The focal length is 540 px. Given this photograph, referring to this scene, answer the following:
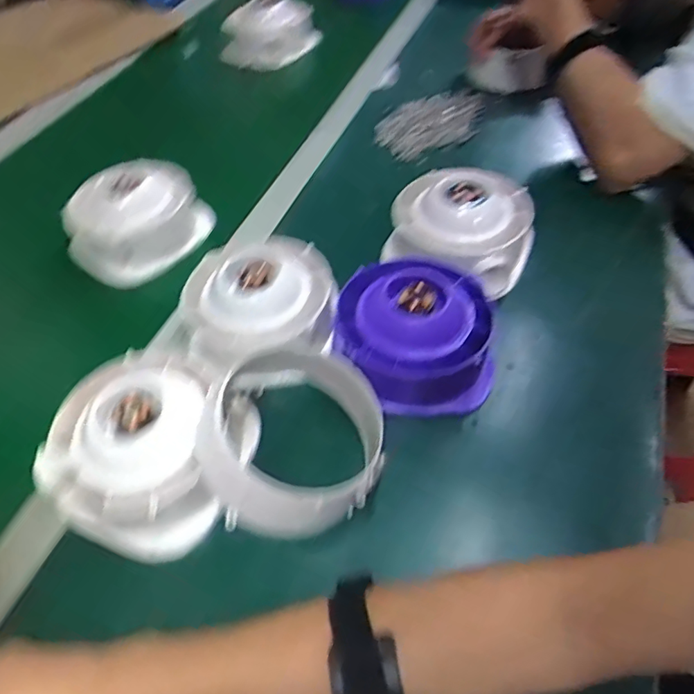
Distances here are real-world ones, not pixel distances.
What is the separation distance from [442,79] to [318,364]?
25.85 inches

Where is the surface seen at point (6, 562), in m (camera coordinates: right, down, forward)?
(-0.251, 0.159, 0.396)

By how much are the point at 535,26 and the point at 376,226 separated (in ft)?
1.051

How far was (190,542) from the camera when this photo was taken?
37.5cm

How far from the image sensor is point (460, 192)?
1.664ft

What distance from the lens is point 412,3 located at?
37.08 inches

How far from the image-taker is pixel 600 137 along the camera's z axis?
546mm

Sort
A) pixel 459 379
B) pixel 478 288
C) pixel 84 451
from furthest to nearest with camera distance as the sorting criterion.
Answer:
1. pixel 478 288
2. pixel 459 379
3. pixel 84 451

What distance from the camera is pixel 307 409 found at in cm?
44.8

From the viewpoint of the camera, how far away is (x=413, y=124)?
694 mm

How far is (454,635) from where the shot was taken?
27.7 centimetres

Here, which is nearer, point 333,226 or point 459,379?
point 459,379

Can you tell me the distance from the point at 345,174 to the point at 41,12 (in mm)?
707

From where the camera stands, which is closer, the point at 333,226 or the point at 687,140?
the point at 687,140

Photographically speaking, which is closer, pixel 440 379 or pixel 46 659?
pixel 46 659

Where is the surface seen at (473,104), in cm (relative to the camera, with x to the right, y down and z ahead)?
(16.4, -31.4, 69.7)

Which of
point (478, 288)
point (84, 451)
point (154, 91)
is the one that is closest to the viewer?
point (84, 451)

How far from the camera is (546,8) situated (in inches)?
23.73

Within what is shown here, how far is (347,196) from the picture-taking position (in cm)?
78.5

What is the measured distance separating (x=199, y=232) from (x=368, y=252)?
0.322 meters

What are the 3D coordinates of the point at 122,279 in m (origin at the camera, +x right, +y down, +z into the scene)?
(-0.234, -0.070, 0.559)

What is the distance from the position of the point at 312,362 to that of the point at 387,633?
0.619 feet

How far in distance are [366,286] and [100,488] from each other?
251mm
